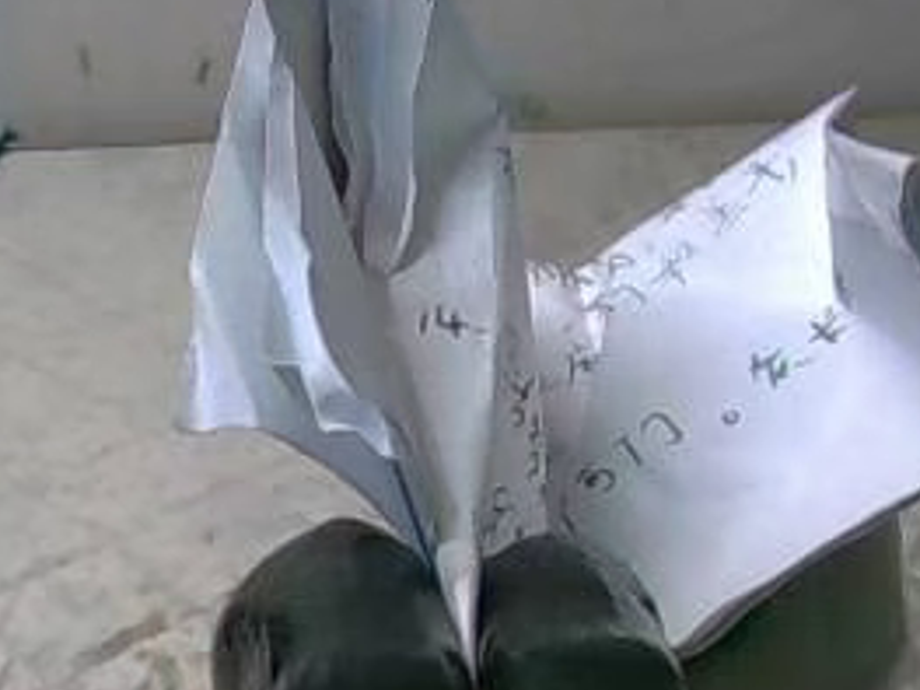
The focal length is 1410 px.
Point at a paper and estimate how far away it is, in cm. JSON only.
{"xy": [715, 397], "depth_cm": 12.7}
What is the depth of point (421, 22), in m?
0.12
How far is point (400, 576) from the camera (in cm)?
9.2
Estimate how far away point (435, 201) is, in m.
0.12
